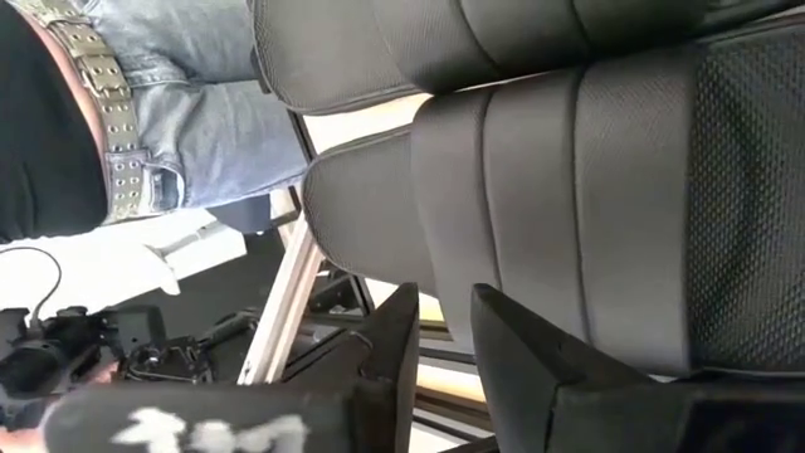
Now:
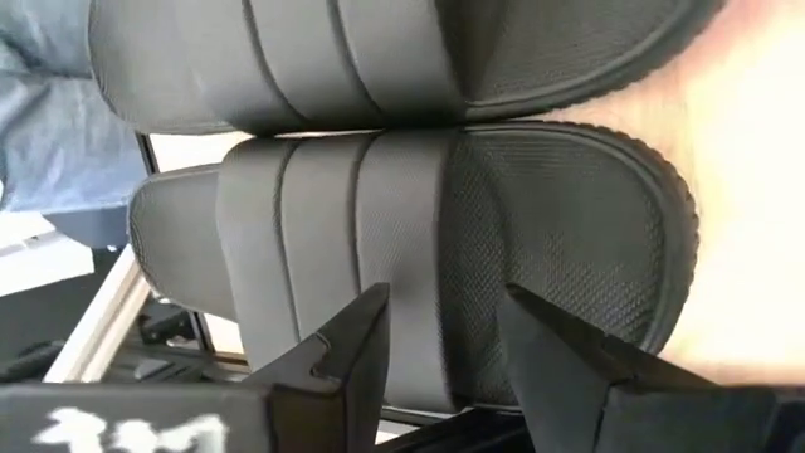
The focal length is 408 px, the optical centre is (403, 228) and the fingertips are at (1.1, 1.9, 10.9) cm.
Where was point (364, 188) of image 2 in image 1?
[582, 127]
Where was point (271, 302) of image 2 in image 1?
[467, 261]
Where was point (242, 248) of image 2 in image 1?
[439, 208]
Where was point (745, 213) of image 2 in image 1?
out of view
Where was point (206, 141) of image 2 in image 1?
[364, 114]
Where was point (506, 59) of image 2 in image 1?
out of view
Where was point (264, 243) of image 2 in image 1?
[464, 200]
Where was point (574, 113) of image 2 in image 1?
out of view
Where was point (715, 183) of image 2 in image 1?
out of view
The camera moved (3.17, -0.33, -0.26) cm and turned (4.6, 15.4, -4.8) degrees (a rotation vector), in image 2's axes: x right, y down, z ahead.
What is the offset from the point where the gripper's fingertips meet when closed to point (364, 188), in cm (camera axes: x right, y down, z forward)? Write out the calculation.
Same point in image 1: (582, 127)
Lens distortion: small
Without the rotation = (582, 127) rotated by (-4.6, -15.4, 4.8) degrees = (467, 177)
Parallax in x = 467 − 364 = 103 px
Pixels from centre = 467 − 403 = 64 px
Depth = (focal length × move right − pixels from centre × move ahead) / parallax = (408 × 3.17 − 64 × (-0.26)) / 103 = (1293.36 − (-16.64)) / 103 = 1310 / 103 = 12.7 cm
Right of the camera = (x − centre x) × depth / focal length = (364 − 403) × 12.7 / 408 = -1.2 cm
Down from the camera = (y − centre y) × depth / focal length = (188 − 228) × 12.7 / 408 = -1.2 cm
From the fingertips = (right, down, depth) − fingertips = (-1.2, -1.2, 12.7) − (1.1, 1.9, 10.9) = (-2.3, -3.1, 1.8) cm
Between the fingers? no
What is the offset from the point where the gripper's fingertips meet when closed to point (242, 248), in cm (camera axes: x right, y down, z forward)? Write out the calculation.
Same point in image 1: (439, 208)
Lens distortion: small
Without the rotation = (439, 208) rotated by (-4.6, -15.4, 4.8) degrees = (329, 239)
Parallax in x = 329 − 242 = 87 px
Pixels from centre = 329 − 403 = -74 px
Depth = (focal length × move right − pixels from centre × move ahead) / parallax = (408 × 3.17 − (-74) × (-0.26)) / 87 = (1293.36 − 19.24) / 87 = 1274.12 / 87 = 14.6 cm
Right of the camera = (x − centre x) × depth / focal length = (242 − 403) × 14.6 / 408 = -5.8 cm
Down from the camera = (y − centre y) × depth / focal length = (248 − 228) × 14.6 / 408 = 0.7 cm
From the fingertips = (right, down, depth) − fingertips = (-5.8, 0.7, 14.6) − (1.1, 1.9, 10.9) = (-6.9, -1.2, 3.7) cm
Between the fingers? no
